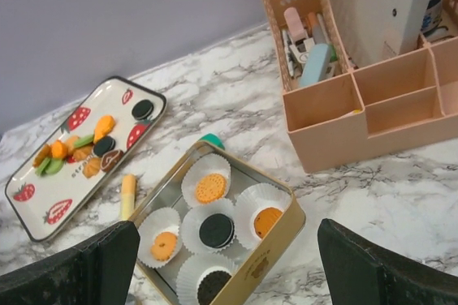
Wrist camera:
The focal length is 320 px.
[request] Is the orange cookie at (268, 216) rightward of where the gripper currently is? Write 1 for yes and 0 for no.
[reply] 1
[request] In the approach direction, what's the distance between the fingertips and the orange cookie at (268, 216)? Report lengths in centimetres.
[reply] 14.6 centimetres
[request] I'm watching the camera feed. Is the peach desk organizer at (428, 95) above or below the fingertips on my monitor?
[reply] Above
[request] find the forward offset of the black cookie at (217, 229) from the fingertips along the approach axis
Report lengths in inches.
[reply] 5.6 inches
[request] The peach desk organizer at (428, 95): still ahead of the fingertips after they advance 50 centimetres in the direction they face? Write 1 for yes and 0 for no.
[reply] 0
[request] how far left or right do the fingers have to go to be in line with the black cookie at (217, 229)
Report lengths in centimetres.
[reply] Left: 1.9 centimetres
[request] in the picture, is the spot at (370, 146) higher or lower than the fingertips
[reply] Higher
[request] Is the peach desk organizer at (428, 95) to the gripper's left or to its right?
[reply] Right
